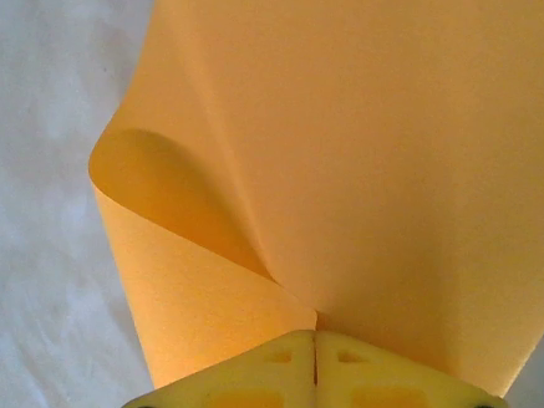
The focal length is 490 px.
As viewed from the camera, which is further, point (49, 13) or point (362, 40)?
point (49, 13)

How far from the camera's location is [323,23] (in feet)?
0.272

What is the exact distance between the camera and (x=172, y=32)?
0.106 m

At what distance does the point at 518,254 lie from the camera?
2.76 inches

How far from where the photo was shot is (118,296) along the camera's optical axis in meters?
0.135

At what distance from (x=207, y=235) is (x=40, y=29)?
8.3 centimetres

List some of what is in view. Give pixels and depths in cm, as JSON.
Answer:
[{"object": "sheet", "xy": [438, 105], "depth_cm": 7.3}]

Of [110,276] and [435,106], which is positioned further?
[110,276]

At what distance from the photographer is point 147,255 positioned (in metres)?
0.116

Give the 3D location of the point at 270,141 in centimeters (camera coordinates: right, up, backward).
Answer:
(0.0, 1.2, -9.4)

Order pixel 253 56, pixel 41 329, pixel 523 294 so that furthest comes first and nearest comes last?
pixel 41 329, pixel 253 56, pixel 523 294

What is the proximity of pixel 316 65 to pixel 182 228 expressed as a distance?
0.046m

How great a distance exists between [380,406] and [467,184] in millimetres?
35

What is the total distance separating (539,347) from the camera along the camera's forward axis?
0.233 feet

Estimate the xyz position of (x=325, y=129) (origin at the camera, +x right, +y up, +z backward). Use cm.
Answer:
(1.0, 1.3, -8.6)

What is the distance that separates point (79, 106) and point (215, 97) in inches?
2.03

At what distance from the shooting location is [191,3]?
0.101m

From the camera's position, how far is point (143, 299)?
121 millimetres
